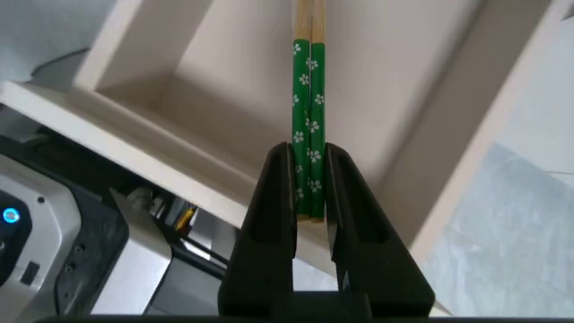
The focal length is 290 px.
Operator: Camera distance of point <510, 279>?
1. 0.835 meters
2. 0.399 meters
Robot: 1. 0.835 meters
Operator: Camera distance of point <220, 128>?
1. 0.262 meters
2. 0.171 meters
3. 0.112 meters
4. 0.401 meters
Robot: 4. 0.401 meters
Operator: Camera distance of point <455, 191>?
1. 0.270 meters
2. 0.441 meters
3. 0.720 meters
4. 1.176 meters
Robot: 1. 0.270 meters
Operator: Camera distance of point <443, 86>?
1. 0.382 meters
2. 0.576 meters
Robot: 1. 0.382 meters
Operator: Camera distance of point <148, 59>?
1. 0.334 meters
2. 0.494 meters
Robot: 1. 0.334 meters
